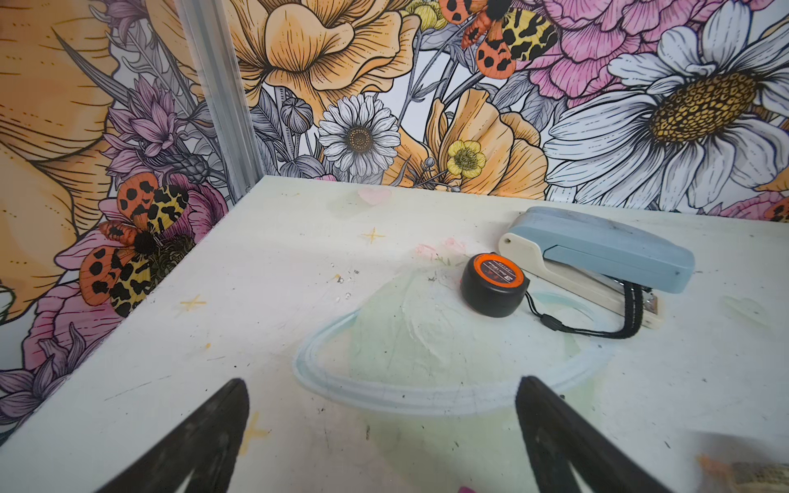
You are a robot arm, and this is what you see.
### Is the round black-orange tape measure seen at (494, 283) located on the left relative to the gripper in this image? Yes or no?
no

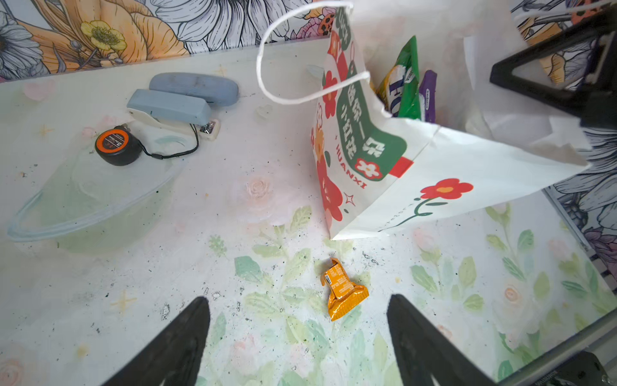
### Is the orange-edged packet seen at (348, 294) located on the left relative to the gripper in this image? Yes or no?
no

